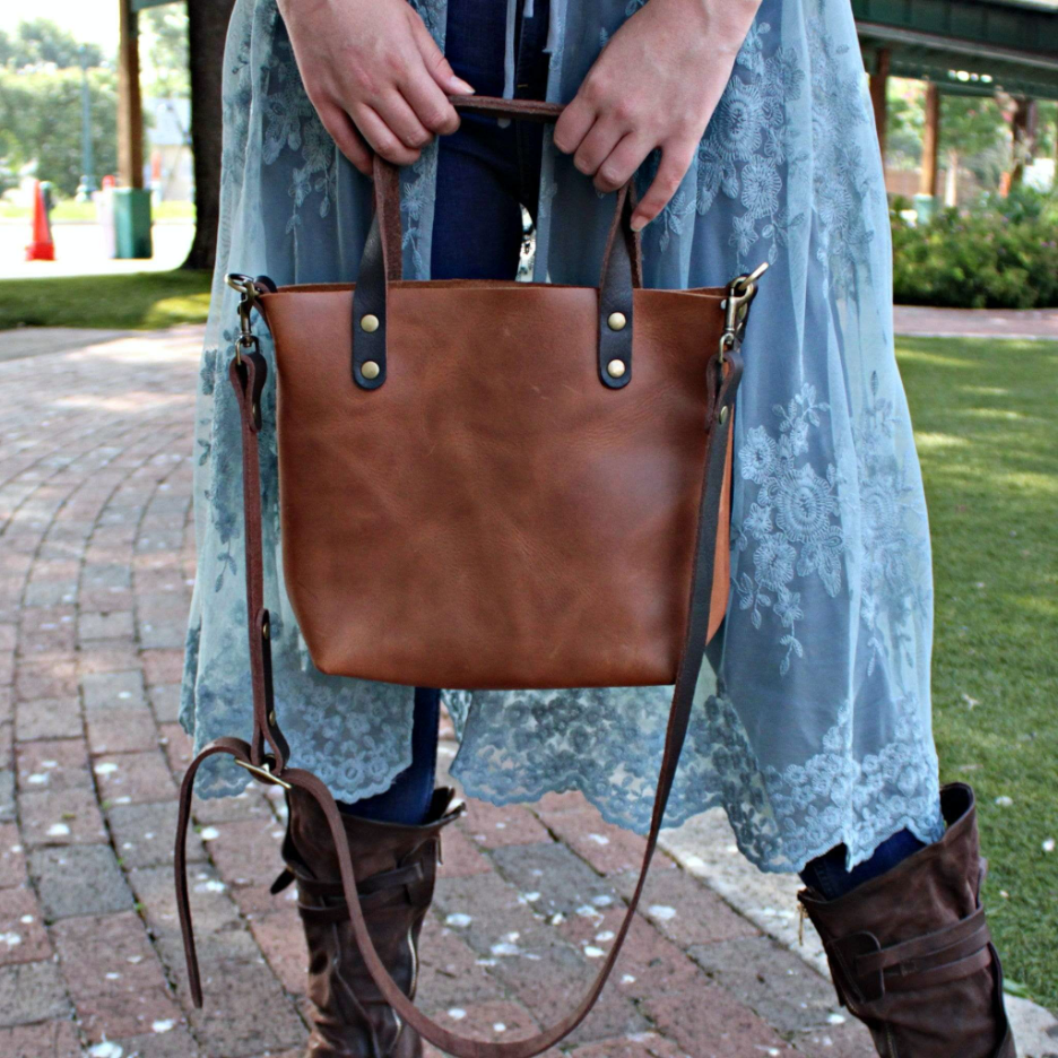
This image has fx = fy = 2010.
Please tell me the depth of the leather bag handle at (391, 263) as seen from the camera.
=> The leather bag handle at (391, 263) sits about 5.0 ft away.
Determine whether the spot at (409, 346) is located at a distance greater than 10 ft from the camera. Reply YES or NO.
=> NO
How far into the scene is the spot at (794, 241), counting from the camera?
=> 5.0 ft or so.
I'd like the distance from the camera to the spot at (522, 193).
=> About 5.2 ft from the camera.
